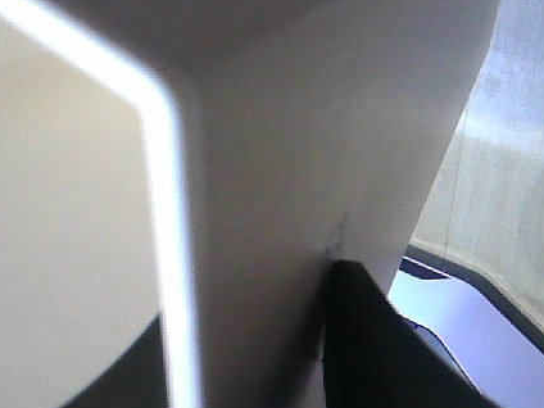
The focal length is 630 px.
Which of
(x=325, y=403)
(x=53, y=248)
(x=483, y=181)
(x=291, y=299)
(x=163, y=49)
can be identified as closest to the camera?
(x=163, y=49)

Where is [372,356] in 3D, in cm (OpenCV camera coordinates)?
(1.5, 2.2, 9.6)

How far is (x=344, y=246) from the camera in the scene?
0.448 ft

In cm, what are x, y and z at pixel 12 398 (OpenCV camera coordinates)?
(-9.1, 6.8, 23.3)

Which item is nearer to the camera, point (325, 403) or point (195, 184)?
point (195, 184)

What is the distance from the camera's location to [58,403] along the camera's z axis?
0.242 m

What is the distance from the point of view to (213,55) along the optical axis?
67 mm

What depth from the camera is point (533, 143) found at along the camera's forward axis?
0.763m

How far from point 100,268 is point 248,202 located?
21.1cm

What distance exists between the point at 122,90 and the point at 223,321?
0.114ft

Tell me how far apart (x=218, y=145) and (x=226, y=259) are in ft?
0.056

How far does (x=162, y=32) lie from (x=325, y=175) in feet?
0.166

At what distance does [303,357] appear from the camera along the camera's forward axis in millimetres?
124

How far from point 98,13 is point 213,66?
1.3cm

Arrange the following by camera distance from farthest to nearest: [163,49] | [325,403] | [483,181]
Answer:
[483,181] → [325,403] → [163,49]

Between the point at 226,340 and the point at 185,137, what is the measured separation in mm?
34

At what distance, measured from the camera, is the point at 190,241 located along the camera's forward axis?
71 millimetres

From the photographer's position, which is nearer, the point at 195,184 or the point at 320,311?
the point at 195,184

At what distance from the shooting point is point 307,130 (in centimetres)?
9.5

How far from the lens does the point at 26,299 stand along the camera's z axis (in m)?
0.259

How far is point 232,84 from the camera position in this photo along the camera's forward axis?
7.0 cm

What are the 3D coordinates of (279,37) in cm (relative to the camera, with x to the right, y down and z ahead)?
(0.1, -2.0, 7.6)

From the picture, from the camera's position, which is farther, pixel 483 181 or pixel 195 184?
pixel 483 181
